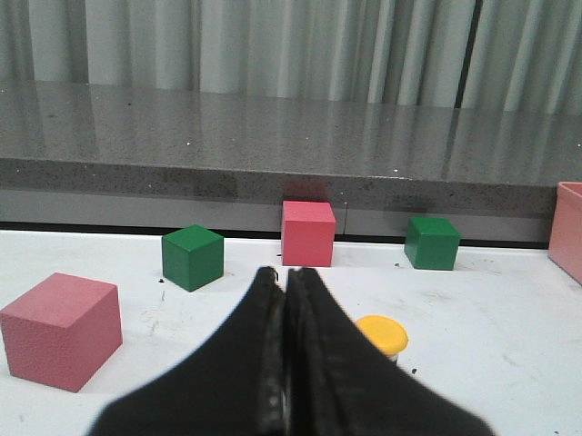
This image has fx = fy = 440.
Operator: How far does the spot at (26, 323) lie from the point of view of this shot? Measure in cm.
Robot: Roughly 32.1 centimeters.
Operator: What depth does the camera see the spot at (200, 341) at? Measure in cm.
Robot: Roughly 39.5 centimeters.
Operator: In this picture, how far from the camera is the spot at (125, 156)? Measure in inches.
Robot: Roughly 22.7 inches.
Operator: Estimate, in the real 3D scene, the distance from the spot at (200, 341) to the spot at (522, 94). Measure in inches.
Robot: Roughly 44.7 inches.
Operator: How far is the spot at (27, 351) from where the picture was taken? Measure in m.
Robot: Roughly 0.330 meters.
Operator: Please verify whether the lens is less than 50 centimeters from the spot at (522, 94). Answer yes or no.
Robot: No.
